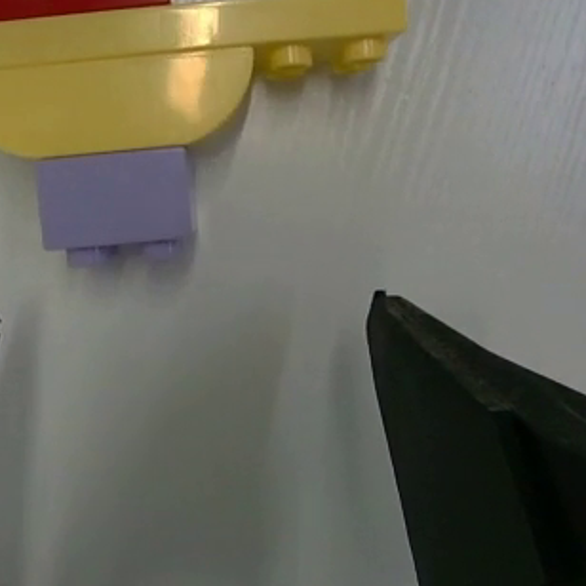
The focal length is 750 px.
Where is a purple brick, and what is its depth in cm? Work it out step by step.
Location: (105, 202)
Edge pixels: (39, 214), (191, 200)
Apparent span = √((191 - 39)² + (214 - 200)²) = 153 px
Actual span ≈ 3.2 cm
Depth = focal length · actual span / apparent span = 750 · 3.2 / 153 = 15.7 cm
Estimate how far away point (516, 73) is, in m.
0.181
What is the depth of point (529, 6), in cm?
18.0
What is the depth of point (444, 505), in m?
0.104
